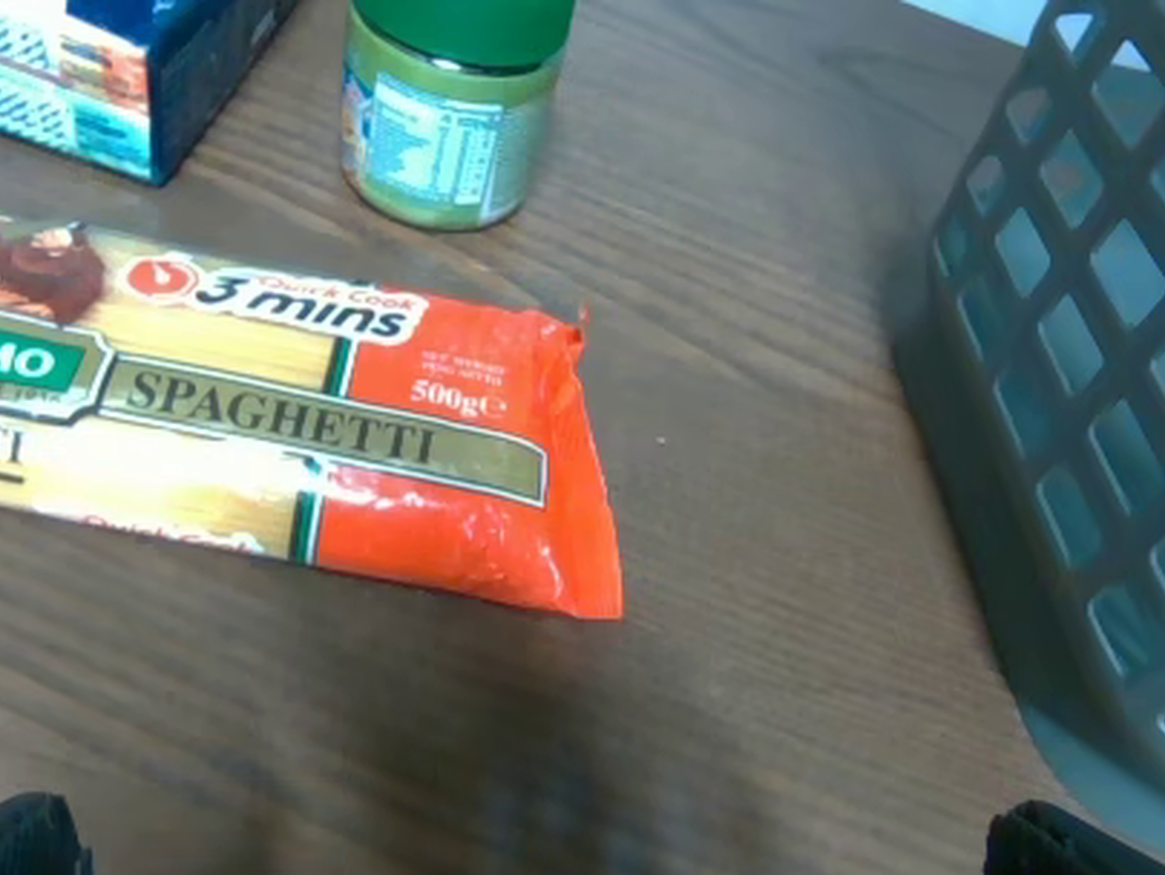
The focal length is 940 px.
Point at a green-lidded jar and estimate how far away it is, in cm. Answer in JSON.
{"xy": [453, 59], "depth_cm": 26.2}
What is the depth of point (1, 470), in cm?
20.6
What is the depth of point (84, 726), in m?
0.197
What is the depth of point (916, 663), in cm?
25.7
